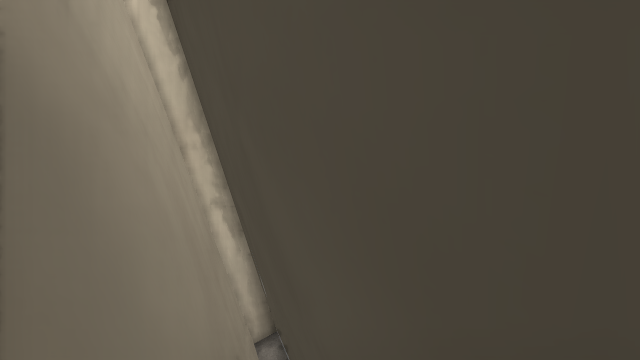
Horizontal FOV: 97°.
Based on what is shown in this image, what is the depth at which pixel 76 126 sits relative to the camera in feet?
0.69

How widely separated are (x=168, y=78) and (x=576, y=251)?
1.42m

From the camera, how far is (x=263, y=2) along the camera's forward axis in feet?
0.69

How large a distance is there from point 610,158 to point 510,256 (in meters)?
0.04

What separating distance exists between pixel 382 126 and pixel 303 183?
146 millimetres

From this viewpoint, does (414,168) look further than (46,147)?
No

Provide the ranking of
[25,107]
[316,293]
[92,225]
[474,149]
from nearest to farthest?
[474,149]
[25,107]
[92,225]
[316,293]

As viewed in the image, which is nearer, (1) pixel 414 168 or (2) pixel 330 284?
(1) pixel 414 168

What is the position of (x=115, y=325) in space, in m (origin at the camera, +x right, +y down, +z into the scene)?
(-0.117, 0.083, 0.164)

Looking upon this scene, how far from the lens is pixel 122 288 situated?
19.1 cm

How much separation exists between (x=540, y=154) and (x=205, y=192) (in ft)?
4.82

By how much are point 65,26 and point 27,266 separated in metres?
0.27

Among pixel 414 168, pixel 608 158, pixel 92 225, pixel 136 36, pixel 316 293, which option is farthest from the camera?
pixel 136 36

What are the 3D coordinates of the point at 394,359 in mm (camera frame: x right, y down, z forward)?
(53, 127, 203)

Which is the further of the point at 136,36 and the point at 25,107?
the point at 136,36

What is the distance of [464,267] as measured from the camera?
11.0cm

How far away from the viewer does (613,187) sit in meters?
0.06

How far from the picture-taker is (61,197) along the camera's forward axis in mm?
156

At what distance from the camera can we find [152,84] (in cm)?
106.3

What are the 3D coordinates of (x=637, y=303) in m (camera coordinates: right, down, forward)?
(0.071, 0.028, 0.064)

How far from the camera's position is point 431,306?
13.9 centimetres

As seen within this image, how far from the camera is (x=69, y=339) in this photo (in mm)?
122

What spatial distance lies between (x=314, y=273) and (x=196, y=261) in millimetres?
338
